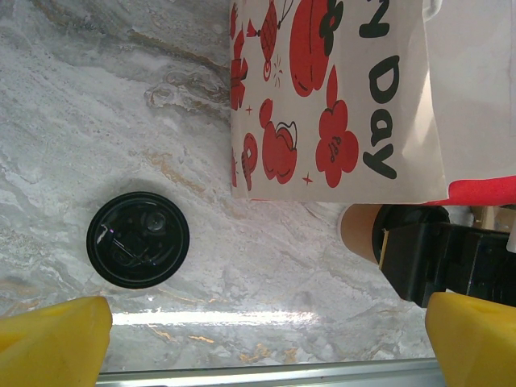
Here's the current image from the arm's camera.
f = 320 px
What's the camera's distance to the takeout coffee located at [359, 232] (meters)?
The takeout coffee located at [359, 232] appears at a camera distance of 0.341 meters.
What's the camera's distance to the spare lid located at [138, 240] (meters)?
The spare lid located at [138, 240] appears at a camera distance of 0.306 meters.
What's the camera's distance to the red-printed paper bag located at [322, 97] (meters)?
The red-printed paper bag located at [322, 97] appears at a camera distance of 0.153 meters.
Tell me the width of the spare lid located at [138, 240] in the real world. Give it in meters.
A gripper closing on the spare lid located at [138, 240] needs an opening of about 0.090 meters.
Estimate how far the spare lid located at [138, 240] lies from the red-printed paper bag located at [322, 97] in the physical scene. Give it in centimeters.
Measured point to point, the red-printed paper bag located at [322, 97] and the spare lid located at [138, 240] are 23.3 centimeters apart.
